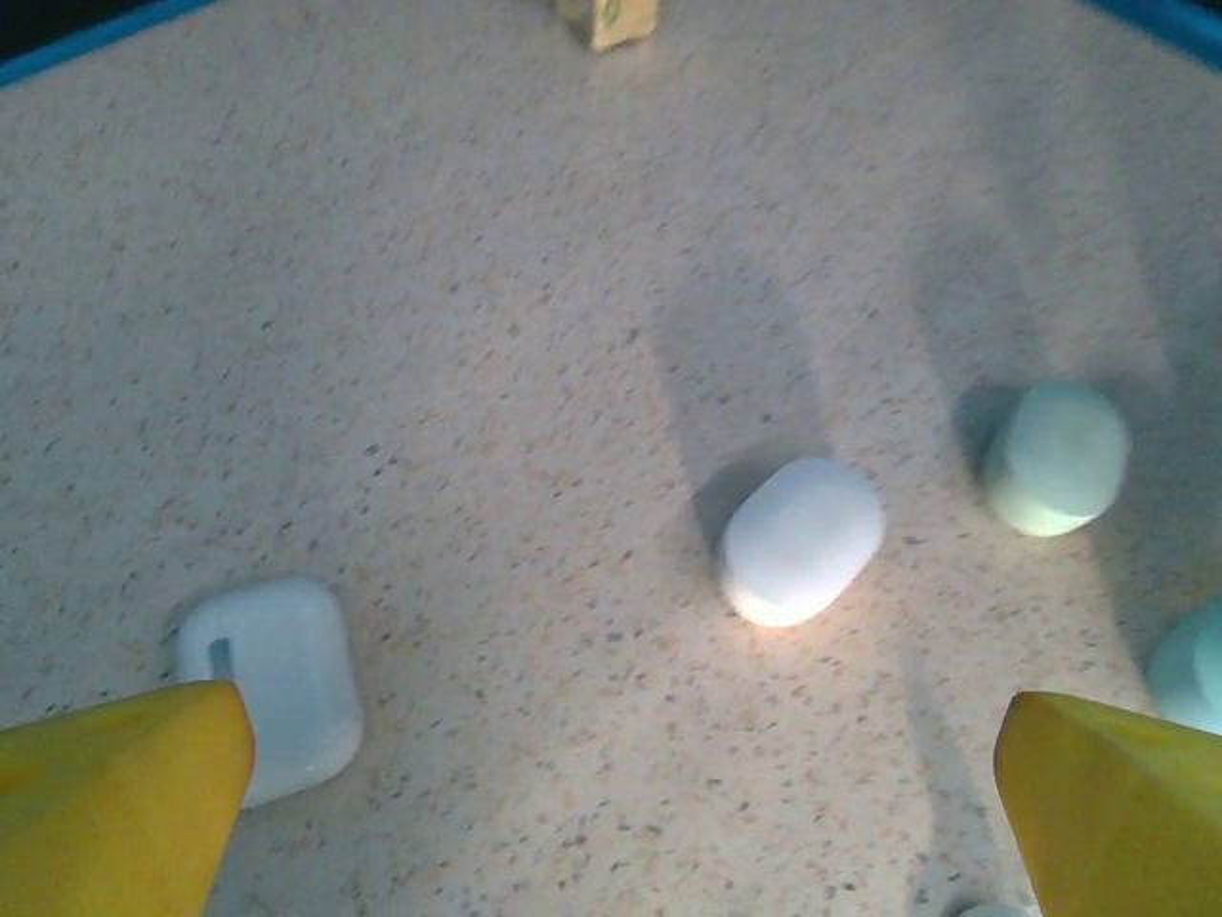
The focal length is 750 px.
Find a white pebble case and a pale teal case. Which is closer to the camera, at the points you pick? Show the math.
White pebble case: at (804, 539), depth: about 23.0 cm
Pale teal case: at (1056, 453), depth: about 25.5 cm
Depths: 23.0 < 25.5
Answer: white pebble case
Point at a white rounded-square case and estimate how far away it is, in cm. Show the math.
Pixel: (279, 679)
Opposite edges: (236, 589), (308, 787)
Span in the image = sqrt((308 - 236)^2 + (787 - 589)^2) = 211 px
Actual span: about 5.9 cm
Distance = focal length * actual span / span in the image = 750 * 5.9 / 211 = 21.0 cm
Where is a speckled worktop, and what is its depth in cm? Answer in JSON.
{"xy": [478, 287], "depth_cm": 29.8}
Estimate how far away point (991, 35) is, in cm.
42.3
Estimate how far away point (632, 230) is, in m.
0.32
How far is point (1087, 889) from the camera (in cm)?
7.6
